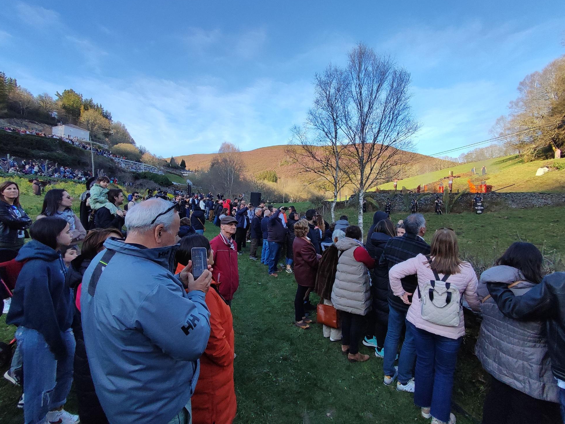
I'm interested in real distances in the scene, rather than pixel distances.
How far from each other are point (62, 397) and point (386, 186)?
3731 cm

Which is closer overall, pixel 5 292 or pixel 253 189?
pixel 5 292

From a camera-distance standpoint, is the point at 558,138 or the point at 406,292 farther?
the point at 558,138

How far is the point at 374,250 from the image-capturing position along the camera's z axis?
12.2ft

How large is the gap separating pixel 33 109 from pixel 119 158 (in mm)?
33042

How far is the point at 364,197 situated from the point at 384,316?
2266cm

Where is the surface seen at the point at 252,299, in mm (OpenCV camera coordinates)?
(-652, 1904, 5717)

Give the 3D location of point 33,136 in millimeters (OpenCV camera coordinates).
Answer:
(-37819, -11480, 39742)

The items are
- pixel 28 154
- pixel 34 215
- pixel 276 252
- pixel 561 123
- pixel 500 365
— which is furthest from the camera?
pixel 28 154

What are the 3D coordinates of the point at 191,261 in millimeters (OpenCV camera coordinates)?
(-670, 366, 1937)

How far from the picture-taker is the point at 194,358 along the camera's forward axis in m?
1.26

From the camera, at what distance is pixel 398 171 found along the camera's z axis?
14377 millimetres

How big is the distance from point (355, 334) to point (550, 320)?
216 cm

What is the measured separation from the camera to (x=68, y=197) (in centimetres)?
383

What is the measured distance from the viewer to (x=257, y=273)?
741 cm

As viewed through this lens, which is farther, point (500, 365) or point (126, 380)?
point (500, 365)

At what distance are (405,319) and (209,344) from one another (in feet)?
7.97

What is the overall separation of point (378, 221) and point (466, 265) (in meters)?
2.12

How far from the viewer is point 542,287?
1.73 metres

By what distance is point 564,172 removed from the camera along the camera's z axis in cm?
2059

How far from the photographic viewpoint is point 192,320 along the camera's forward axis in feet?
4.07

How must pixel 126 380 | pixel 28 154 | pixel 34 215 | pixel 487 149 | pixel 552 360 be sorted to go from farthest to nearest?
pixel 487 149
pixel 28 154
pixel 34 215
pixel 552 360
pixel 126 380

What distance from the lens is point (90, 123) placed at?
220 feet
